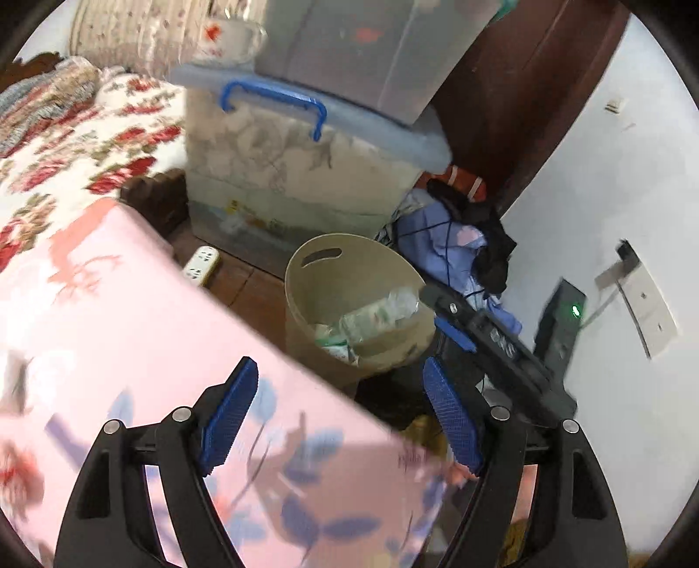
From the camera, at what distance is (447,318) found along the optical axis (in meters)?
0.206

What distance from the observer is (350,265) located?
44.0cm

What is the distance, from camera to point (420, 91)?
29.9cm

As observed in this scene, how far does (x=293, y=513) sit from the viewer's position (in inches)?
6.29

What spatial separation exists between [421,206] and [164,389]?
0.648m

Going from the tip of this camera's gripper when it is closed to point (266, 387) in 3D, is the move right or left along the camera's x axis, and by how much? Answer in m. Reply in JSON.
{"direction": "left", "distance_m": 0.066}

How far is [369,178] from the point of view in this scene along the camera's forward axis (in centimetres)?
34.6

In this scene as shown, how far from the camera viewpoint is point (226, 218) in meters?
0.470

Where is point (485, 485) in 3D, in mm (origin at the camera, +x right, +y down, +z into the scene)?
(35, 48, 47)

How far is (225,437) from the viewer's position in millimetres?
78

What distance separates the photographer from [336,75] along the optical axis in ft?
0.985

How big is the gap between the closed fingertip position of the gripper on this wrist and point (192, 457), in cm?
8.5

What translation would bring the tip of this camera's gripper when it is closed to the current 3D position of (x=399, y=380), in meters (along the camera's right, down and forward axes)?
(0.129, 0.160, 0.440)

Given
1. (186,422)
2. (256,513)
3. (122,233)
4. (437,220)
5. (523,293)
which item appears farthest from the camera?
(523,293)

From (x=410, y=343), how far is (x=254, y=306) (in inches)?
12.44

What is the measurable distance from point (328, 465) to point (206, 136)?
47.7 centimetres

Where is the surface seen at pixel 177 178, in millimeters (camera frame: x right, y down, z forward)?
(-352, -244, 455)

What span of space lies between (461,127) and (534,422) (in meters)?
1.202

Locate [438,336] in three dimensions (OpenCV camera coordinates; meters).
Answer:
(0.240, 0.108, 0.636)

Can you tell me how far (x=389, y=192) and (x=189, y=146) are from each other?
356mm

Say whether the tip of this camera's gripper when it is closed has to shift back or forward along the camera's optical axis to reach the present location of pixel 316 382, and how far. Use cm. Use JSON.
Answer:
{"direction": "forward", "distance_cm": 10.5}

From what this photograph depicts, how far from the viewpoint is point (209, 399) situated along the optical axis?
82mm

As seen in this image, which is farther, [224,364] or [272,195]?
[272,195]

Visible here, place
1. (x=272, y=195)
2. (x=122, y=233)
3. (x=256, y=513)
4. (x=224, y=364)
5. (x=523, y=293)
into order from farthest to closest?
(x=523, y=293) → (x=272, y=195) → (x=122, y=233) → (x=224, y=364) → (x=256, y=513)

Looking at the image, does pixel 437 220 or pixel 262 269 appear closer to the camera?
pixel 262 269

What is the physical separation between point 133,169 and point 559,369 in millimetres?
749

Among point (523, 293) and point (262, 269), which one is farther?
point (523, 293)
